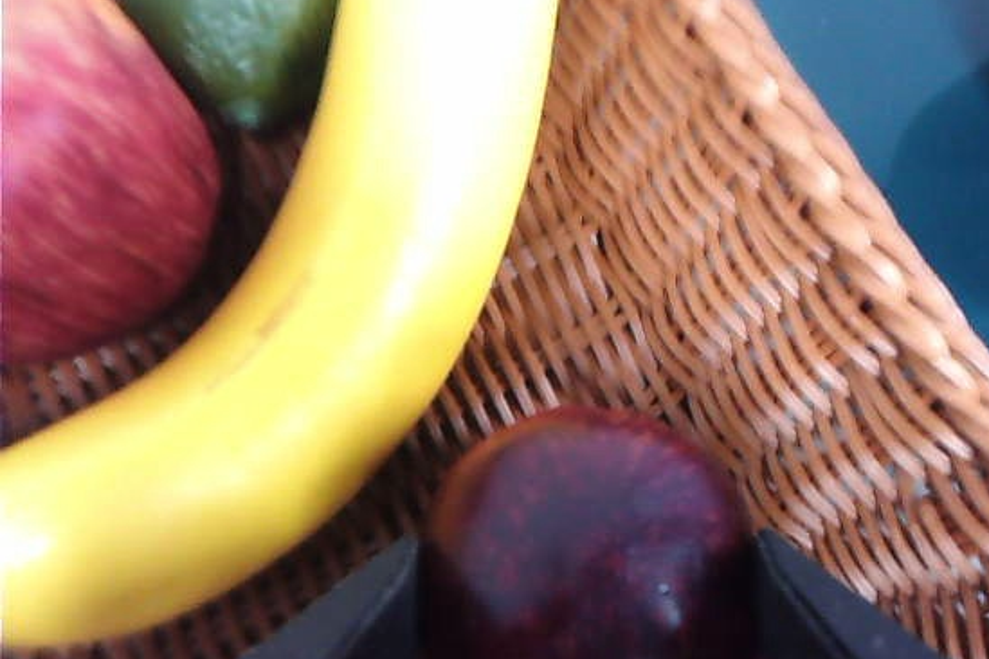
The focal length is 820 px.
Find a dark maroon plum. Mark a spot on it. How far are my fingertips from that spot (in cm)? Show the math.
Where the fingertips would meet: at (596, 557), depth ≈ 12.3 cm
Dark maroon plum: at (586, 596), depth ≈ 10.8 cm
Ahead = object depth - fingertip depth = 10.8 - 12.3 = -1.5 cm
Right of the fingertips ≈ -0.1 cm
Down from the fingertips ≈ 0.1 cm
Straight-line distance = √(ahead² + right² + down²) = √((-1.5)² + (-0.1)² + 0.1²) = 1.5 cm
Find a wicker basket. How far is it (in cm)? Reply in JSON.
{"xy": [811, 326], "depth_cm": 15.3}
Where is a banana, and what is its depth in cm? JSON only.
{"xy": [344, 272], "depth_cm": 14.6}
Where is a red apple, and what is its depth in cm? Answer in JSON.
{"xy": [90, 198], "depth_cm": 13.1}
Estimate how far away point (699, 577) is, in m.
0.111
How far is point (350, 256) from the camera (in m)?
0.146
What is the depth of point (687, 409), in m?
0.187
